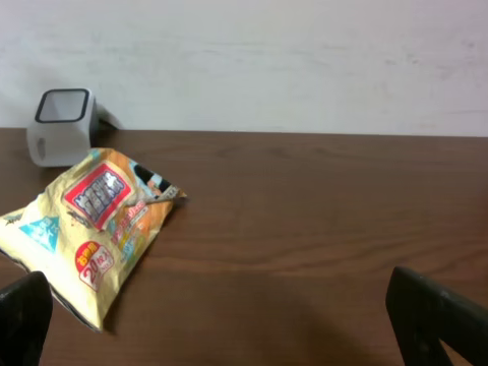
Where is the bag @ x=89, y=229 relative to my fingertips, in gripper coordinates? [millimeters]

left 110 mm, down 88 mm, forward 174 mm

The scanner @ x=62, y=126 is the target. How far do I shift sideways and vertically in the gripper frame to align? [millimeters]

left 214 mm, down 49 mm

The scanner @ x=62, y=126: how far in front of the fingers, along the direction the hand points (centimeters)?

37.7 cm

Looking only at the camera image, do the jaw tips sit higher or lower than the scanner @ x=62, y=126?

lower

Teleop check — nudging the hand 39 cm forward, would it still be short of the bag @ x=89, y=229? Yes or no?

no

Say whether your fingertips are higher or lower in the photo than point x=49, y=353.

higher

